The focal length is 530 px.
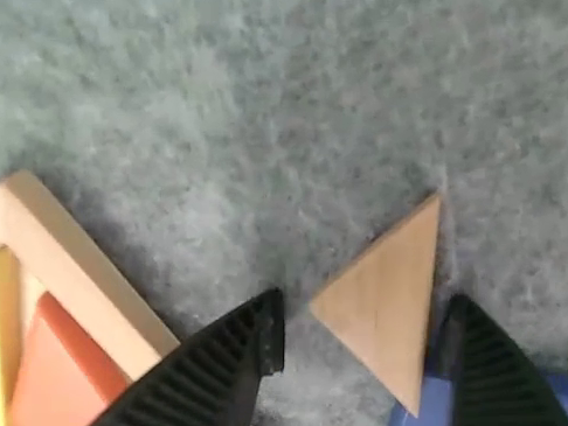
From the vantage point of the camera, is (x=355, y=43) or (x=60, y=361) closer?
(x=355, y=43)

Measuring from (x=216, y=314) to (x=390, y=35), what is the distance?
0.072 metres

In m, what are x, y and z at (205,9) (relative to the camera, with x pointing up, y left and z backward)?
(0.037, 0.014, -0.098)

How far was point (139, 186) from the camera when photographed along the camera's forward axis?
0.369 feet

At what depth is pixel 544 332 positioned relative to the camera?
0.117 meters

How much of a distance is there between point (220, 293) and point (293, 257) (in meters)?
0.020

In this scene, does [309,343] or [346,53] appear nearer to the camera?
[346,53]

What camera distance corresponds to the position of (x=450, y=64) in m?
0.097

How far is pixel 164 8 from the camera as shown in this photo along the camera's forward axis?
0.324ft

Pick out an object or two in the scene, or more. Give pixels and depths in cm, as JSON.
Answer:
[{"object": "wooden triangle", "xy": [388, 295], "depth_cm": 10.8}, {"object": "tray", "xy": [67, 253], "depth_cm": 10.9}]

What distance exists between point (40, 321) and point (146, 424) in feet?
0.139

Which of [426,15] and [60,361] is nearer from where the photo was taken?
[426,15]

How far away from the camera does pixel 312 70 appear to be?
0.100m

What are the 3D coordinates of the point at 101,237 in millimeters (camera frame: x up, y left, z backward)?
(-5, 40, -118)

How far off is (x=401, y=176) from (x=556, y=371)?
6.3 cm

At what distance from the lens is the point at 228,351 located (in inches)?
4.06

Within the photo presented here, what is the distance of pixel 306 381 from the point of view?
12.9 centimetres

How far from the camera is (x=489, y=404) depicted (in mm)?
86
